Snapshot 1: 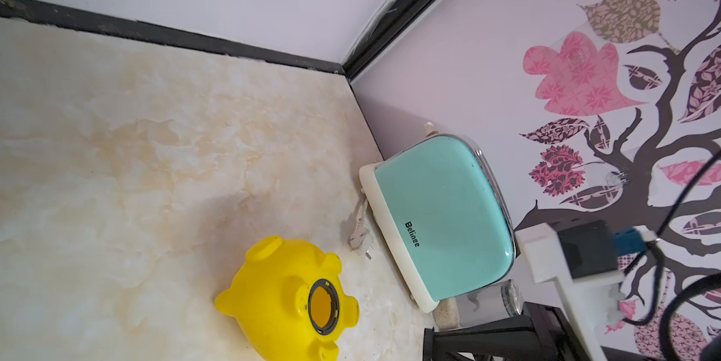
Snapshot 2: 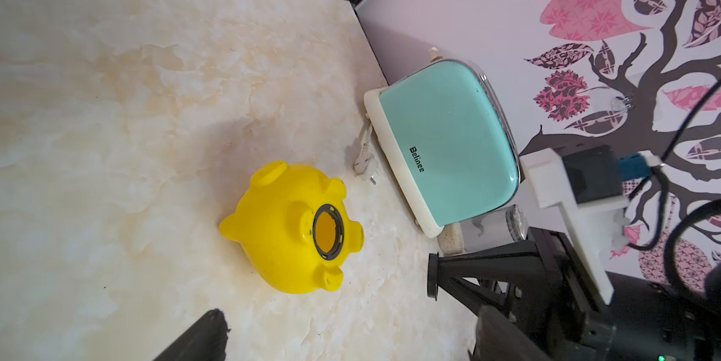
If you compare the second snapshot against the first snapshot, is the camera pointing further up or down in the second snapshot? down
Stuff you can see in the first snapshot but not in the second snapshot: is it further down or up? up
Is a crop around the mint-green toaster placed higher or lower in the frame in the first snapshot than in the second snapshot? lower
